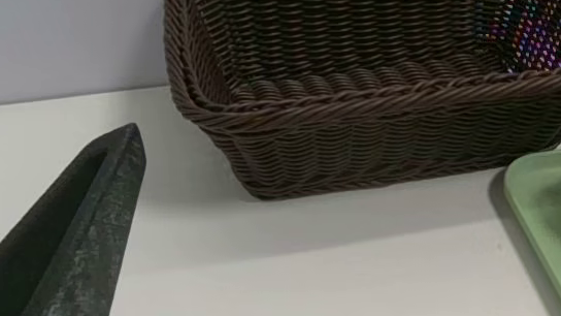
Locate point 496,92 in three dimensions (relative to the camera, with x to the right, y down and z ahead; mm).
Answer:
(123, -37, 371)

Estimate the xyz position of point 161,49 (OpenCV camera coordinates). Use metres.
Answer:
(-0.095, -0.088, 0.550)

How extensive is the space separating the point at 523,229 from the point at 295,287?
0.494 feet

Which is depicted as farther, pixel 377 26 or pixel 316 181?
pixel 377 26

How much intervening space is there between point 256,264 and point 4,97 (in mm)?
281

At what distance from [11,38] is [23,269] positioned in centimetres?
48.5

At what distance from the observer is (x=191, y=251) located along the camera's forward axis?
42.4 centimetres

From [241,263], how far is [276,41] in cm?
20.2

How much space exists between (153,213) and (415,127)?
18.3 centimetres

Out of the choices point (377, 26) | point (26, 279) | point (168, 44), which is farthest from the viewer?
point (377, 26)

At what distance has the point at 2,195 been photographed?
18.84 inches

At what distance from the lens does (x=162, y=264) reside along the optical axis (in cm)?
41.7

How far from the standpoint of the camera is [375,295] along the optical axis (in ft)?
1.266

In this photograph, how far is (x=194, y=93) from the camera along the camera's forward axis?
38.5 cm

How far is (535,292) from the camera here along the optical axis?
1.236 feet

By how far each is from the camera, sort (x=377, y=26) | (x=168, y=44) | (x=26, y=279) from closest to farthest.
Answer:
1. (x=26, y=279)
2. (x=168, y=44)
3. (x=377, y=26)

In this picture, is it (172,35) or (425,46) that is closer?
(172,35)

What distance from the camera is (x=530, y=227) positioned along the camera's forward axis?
398 mm

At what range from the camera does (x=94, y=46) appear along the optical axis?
1.777ft

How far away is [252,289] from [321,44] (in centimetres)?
22.9

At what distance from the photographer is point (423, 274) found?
0.395m

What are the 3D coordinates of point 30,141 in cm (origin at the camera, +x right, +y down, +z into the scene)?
(-19.0, -1.2, 52.4)

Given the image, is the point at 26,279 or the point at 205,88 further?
the point at 205,88
